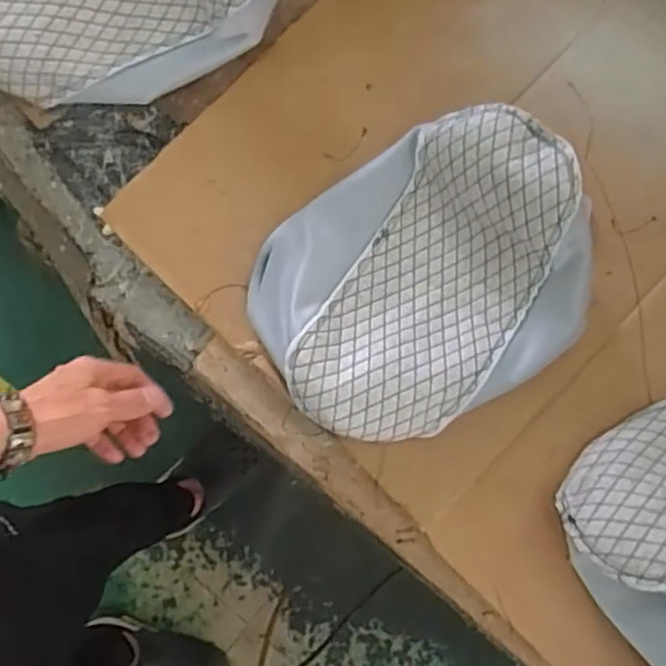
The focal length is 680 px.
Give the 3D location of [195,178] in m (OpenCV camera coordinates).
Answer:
(-0.128, -0.144, 0.636)

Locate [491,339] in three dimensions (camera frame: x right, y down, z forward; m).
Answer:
(0.134, 0.006, 0.575)

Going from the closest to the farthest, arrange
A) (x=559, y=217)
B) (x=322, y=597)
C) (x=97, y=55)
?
1. (x=559, y=217)
2. (x=97, y=55)
3. (x=322, y=597)

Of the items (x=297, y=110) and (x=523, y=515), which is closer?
(x=523, y=515)

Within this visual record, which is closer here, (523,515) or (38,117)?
(523,515)

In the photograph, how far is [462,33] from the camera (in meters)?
0.653

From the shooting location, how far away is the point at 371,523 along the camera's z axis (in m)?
0.597

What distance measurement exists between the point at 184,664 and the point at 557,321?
3.222 feet

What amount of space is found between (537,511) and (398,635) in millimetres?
820

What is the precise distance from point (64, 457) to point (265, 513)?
1.248 ft

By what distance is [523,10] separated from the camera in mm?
655

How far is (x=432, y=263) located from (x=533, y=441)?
6.97 inches

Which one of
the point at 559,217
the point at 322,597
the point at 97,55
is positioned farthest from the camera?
the point at 322,597

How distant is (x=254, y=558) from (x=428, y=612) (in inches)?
13.33

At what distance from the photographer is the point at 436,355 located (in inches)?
22.38

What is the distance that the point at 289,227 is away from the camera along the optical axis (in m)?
0.610

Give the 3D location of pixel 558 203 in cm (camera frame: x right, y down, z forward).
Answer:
(17.6, -10.1, 53.5)

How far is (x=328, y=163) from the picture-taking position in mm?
630

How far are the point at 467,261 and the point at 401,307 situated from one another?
7.3 cm

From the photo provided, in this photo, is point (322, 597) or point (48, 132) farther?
point (322, 597)

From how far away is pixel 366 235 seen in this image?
0.613 meters

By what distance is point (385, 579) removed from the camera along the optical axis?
1.265 m

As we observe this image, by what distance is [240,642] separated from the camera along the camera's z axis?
1.255m
